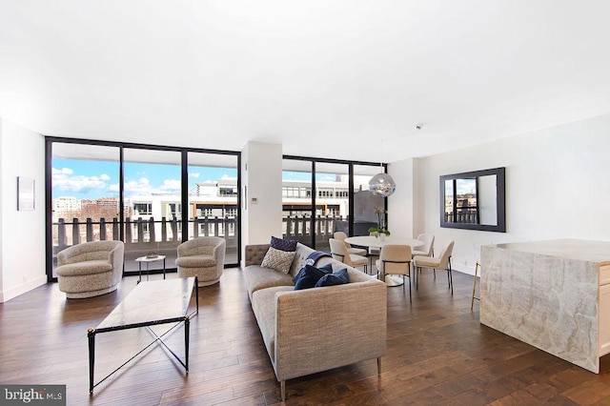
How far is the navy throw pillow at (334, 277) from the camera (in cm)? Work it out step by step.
Opposite edges: (315, 286), (349, 279)
Real span ≈ 28.3 cm
Apparent span = sqrt((349 - 315)^2 + (286 - 279)^2) = 35 px
Focal length ≈ 260 px
Depth = focal length * real span / apparent span = 260 * 28.3 / 35 = 210.2 cm
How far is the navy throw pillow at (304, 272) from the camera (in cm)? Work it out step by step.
Opposite edges: (293, 279), (332, 269)
Real span ≈ 40.0 cm
Apparent span = sqrt((332 - 293)^2 + (279 - 269)^2) = 40 px
Depth = focal length * real span / apparent span = 260 * 40.0 / 40 = 260.0 cm
